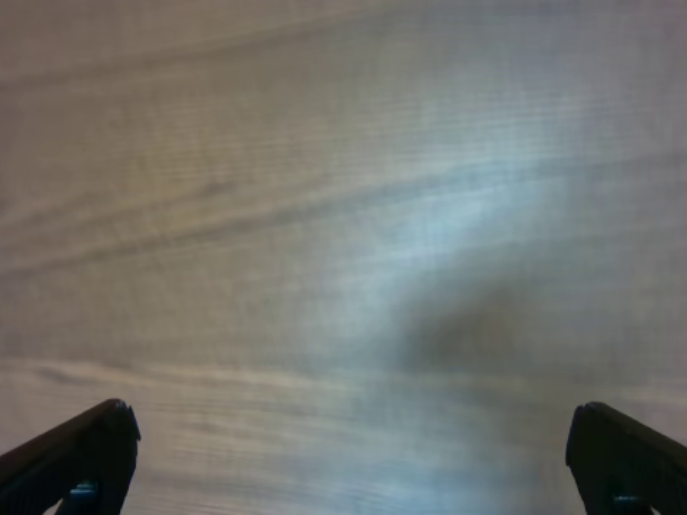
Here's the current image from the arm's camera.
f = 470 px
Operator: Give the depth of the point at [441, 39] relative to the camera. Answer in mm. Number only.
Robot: 268
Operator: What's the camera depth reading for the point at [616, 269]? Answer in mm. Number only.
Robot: 244
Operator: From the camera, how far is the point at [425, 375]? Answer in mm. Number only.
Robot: 271
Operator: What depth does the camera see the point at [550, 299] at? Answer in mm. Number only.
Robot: 253
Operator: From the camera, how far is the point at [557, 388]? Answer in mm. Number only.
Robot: 252
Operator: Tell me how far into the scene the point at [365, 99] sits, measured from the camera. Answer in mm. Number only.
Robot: 280
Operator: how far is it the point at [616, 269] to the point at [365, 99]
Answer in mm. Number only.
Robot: 171
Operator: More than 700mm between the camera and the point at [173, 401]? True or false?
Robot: false
